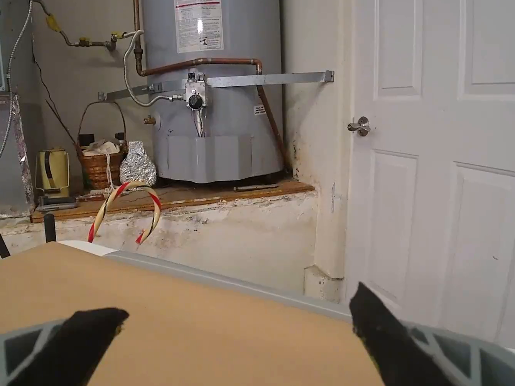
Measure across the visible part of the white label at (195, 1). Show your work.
True span ≈ 18.6 cm
Edges: (174, 3), (221, 0)
Apparent span = √((221 - 174)² + (3 - 0)²) = 47 px
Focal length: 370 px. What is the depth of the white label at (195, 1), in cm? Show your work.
Depth = focal length × true span / apparent span = 370 × 18.6 / 47 = 146.4 cm
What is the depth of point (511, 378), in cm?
7.1
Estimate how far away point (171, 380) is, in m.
0.256
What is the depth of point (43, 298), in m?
0.368
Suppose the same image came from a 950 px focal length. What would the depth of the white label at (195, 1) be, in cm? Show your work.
Depth = focal length × true span / apparent span = 950 × 18.6 / 47 = 376.0 cm
